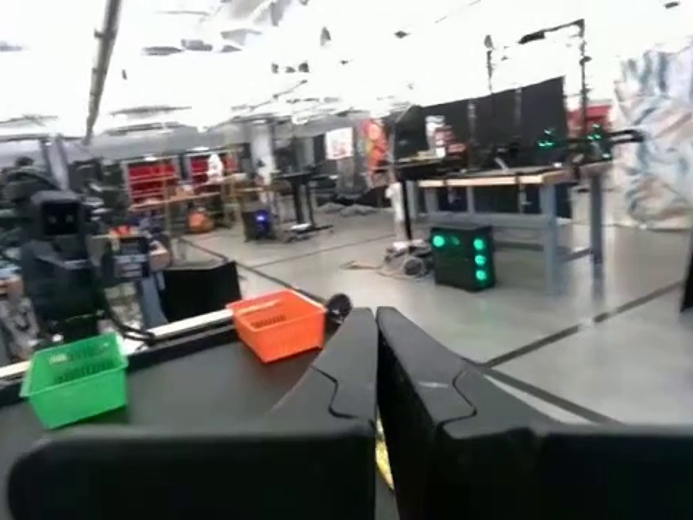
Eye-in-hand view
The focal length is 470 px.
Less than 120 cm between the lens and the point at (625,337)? nope
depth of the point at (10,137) 429.0 cm
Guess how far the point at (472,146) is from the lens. 367.0 cm
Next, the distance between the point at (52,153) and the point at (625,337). 502.0 cm
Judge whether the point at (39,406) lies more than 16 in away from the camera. yep
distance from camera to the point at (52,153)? 447.9 cm
